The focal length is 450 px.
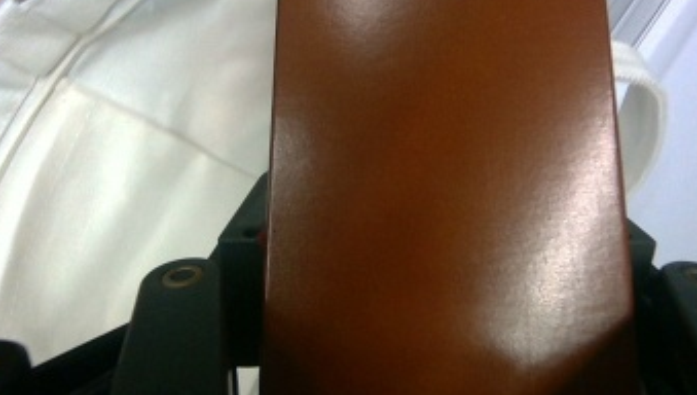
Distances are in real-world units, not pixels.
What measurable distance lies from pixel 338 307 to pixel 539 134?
0.043m

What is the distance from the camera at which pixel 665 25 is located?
25.2 centimetres

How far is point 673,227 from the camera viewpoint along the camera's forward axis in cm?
23.7

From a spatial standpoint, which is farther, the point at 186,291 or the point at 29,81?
the point at 29,81

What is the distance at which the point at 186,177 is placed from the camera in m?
0.256

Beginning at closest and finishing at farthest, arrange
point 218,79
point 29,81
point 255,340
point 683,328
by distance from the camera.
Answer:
point 683,328 < point 255,340 < point 29,81 < point 218,79

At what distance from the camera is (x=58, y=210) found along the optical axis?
0.716 feet

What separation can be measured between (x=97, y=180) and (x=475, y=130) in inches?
8.39

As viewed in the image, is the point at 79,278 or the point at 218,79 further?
the point at 218,79

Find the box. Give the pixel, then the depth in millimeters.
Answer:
(441, 173), 72 millimeters

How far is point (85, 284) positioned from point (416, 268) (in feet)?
0.716

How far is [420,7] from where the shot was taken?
7.6 centimetres

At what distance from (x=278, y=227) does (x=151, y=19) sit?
0.191 metres

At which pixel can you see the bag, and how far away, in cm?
[112, 184], 23.2 cm

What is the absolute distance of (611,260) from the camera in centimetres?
6.9

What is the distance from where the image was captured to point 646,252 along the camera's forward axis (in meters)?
0.075

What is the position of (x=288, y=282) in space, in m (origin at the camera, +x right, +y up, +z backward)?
(-0.009, -0.014, -0.072)

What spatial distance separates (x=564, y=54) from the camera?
7.3 cm

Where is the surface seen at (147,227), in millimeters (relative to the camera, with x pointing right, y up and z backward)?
(-110, -16, -250)
